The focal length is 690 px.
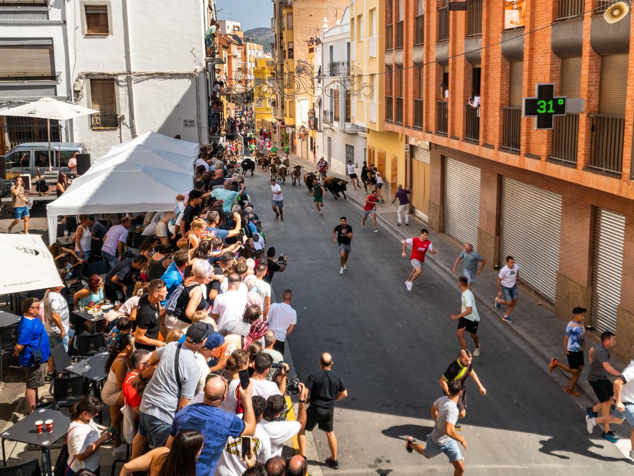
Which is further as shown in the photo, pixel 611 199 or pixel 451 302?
pixel 451 302

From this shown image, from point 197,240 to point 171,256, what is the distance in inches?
21.0

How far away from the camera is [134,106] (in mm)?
31342

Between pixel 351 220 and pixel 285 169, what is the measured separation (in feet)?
40.6

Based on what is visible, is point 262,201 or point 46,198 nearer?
point 46,198

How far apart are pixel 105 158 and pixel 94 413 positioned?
15226 mm

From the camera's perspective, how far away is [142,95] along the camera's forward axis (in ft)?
103

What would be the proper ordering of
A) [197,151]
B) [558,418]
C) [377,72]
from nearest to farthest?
[558,418], [197,151], [377,72]

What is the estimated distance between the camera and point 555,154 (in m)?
14.7

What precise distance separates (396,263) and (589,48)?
8718 mm

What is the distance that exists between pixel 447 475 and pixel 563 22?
32.4 ft

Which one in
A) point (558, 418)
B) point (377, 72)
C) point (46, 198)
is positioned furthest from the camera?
point (377, 72)

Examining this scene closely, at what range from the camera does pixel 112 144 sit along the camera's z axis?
31.4 m

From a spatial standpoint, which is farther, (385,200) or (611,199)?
(385,200)

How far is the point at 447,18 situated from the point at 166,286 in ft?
50.9

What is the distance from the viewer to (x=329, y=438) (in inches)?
350

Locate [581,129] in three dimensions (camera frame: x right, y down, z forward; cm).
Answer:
(516, -212, 1327)

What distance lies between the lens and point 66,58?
29950mm

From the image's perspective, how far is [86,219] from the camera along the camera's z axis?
1618cm

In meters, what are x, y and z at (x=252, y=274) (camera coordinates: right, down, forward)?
(-1.07, 0.61, 11.37)

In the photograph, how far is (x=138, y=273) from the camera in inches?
500

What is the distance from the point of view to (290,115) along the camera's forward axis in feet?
217

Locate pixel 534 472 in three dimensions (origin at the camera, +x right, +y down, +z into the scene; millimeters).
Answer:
(2823, 3040, 8857)
